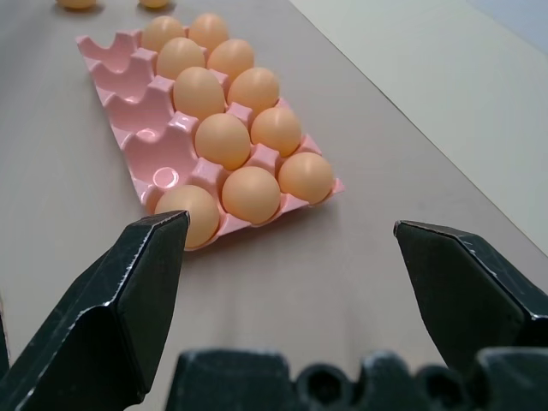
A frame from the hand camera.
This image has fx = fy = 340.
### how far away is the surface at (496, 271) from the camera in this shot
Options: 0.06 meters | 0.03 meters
0.06 meters

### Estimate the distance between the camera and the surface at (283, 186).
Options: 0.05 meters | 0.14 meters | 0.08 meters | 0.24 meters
0.24 meters

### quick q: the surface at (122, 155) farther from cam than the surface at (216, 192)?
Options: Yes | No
Yes

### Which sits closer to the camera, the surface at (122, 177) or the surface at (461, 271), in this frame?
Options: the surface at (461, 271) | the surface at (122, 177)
the surface at (461, 271)

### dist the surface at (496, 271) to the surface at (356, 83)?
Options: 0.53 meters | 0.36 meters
0.36 meters

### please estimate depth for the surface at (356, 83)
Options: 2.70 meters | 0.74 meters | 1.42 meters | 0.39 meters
0.39 meters

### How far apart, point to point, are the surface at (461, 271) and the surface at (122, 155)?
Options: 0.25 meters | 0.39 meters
0.25 meters

